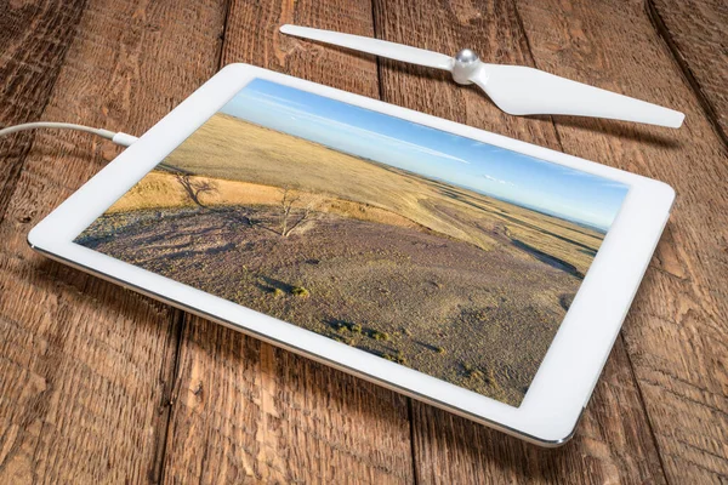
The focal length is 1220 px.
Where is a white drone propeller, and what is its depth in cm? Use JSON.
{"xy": [510, 83], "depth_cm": 65.5}
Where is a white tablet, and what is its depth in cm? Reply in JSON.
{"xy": [377, 244], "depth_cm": 52.6}
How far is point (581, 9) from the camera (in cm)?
74.9
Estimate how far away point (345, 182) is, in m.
0.557
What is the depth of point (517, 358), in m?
0.483
